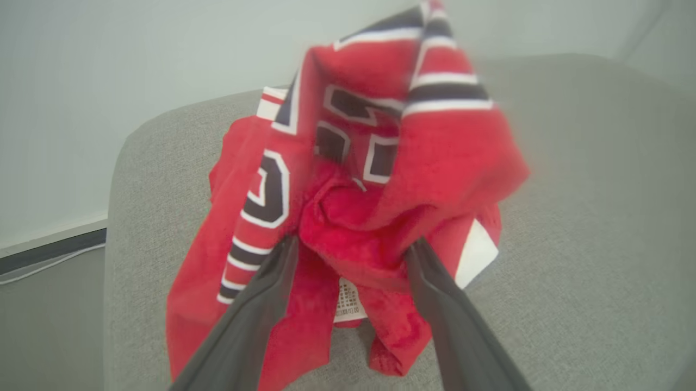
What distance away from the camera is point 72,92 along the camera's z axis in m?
0.394

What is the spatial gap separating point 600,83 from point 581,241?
290 millimetres

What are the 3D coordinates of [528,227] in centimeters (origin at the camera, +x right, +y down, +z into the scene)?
(13.0, 0.8, 18.8)

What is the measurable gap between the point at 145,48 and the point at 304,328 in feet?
1.644

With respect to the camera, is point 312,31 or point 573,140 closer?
point 573,140

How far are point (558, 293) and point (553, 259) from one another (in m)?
0.023

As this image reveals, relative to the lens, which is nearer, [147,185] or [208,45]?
[147,185]

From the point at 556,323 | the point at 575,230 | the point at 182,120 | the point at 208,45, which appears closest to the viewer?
the point at 556,323

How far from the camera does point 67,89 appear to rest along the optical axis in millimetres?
388

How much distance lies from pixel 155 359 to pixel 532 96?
41.6cm

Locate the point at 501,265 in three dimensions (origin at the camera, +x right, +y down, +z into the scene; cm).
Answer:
(10.0, 3.2, 17.1)

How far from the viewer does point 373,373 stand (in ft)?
0.457

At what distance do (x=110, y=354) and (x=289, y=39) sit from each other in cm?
50.9

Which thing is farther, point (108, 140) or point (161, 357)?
point (108, 140)

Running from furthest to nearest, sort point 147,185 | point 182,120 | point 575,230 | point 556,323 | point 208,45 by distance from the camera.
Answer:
point 208,45, point 182,120, point 147,185, point 575,230, point 556,323

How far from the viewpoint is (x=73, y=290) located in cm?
51.4

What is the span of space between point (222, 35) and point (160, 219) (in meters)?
0.366

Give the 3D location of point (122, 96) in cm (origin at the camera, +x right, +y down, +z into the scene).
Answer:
(-37.0, -19.8, 42.9)

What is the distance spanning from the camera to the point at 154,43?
394mm

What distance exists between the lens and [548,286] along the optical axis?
0.537ft

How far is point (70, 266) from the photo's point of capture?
545 mm

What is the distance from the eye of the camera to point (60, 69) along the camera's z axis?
36.6cm

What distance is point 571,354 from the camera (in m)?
0.143
